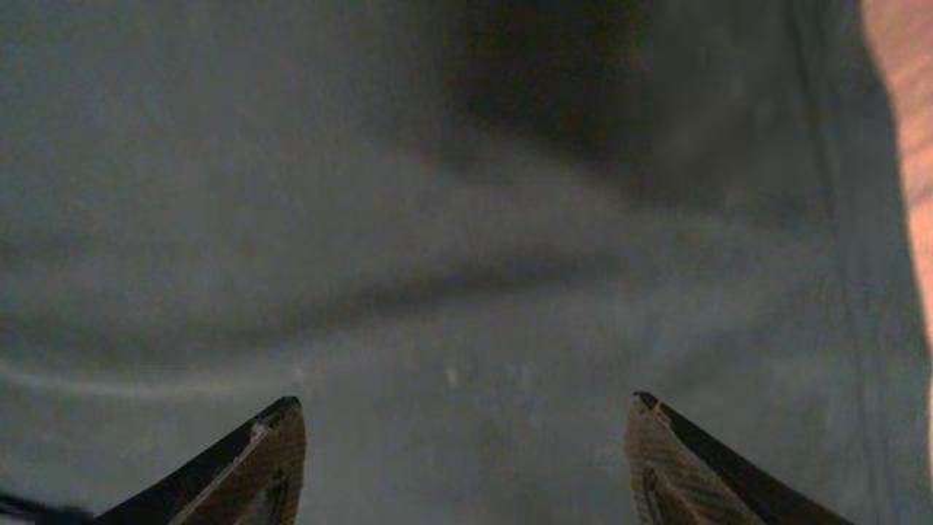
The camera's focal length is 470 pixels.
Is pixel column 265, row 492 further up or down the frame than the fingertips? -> down
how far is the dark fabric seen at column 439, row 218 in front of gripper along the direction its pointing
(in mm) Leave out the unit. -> 90
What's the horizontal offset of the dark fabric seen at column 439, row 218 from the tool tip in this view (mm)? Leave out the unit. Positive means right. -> -9
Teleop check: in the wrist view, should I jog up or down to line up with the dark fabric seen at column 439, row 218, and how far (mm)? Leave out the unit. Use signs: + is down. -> -14
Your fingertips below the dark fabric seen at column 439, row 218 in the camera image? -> yes
